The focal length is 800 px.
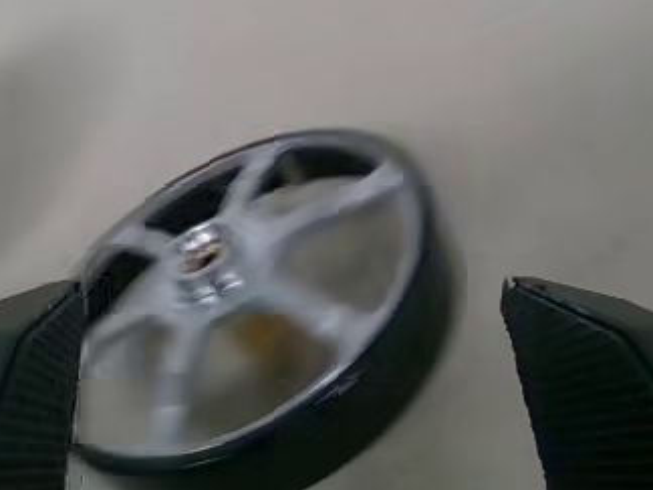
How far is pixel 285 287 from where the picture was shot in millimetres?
144

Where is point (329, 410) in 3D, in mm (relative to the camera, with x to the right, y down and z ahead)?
(0, 26, 126)

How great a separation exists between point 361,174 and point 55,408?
0.093 meters

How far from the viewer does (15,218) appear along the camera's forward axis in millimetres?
220

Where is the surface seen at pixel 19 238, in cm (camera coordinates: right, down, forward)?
(-8.7, -0.2, 21.6)

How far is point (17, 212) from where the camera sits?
0.725ft

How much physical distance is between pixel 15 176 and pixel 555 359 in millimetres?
182

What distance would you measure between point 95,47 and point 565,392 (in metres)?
0.195

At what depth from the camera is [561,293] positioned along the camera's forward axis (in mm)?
97

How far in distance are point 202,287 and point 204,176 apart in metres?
0.035

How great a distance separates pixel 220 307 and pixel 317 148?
41 millimetres

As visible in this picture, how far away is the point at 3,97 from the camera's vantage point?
24.7 cm

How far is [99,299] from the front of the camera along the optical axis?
0.158m

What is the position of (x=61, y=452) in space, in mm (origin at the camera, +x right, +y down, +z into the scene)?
(-28, 22, 83)

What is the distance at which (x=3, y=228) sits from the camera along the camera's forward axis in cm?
22.0

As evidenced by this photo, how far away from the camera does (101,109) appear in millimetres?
227

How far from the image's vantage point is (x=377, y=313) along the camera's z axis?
13.1 cm
